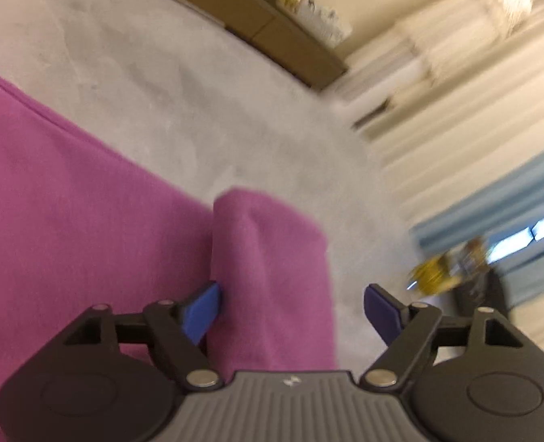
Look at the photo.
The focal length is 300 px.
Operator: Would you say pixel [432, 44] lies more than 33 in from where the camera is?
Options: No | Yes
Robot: Yes
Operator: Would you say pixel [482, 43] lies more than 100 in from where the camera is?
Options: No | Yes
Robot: No
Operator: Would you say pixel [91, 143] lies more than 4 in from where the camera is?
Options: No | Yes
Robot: Yes
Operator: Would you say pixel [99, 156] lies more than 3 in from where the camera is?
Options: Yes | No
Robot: Yes
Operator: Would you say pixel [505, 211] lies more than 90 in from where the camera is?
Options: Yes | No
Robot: No
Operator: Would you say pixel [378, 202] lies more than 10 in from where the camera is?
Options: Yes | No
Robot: Yes
